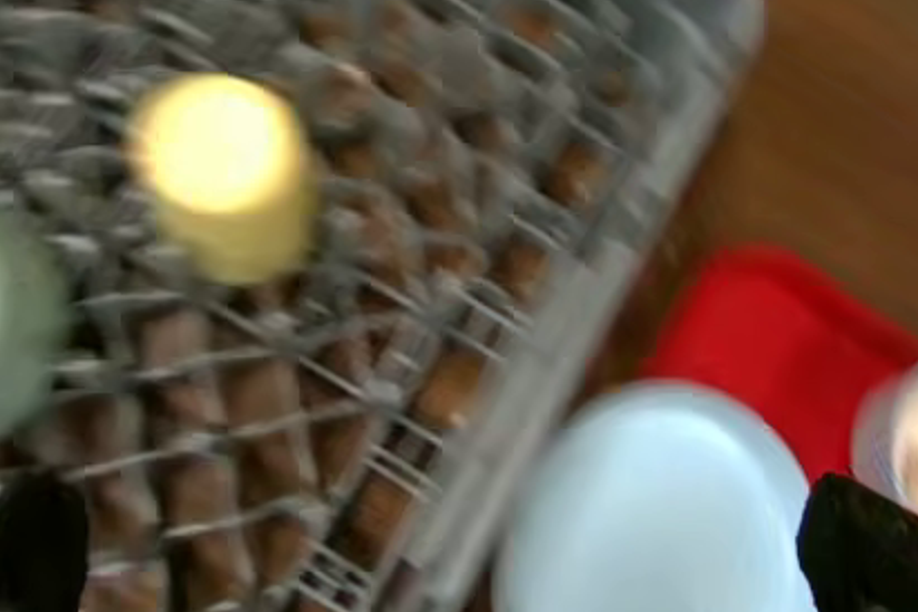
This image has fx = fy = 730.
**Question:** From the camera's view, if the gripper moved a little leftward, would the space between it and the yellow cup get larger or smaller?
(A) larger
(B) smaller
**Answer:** (B) smaller

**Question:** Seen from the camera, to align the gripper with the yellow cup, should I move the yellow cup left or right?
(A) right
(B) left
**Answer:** (A) right

